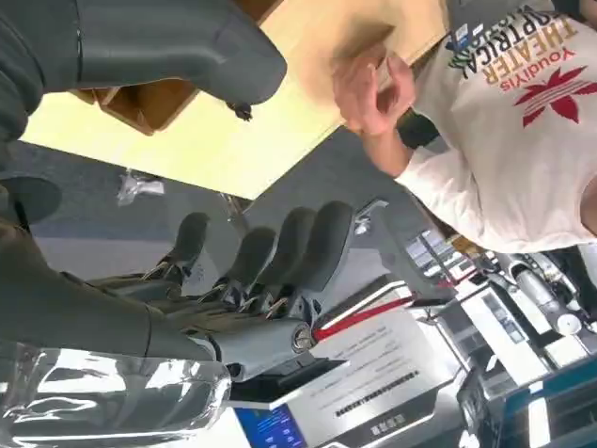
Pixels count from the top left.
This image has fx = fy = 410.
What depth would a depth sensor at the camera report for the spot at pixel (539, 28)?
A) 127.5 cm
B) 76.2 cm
B
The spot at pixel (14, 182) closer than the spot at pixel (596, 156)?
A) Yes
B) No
B
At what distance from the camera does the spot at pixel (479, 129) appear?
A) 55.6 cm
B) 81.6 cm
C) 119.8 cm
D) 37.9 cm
B
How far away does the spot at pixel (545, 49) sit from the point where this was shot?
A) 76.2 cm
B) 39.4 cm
A
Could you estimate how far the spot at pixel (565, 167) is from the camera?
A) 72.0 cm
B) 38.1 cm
A
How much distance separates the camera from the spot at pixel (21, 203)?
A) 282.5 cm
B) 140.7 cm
B
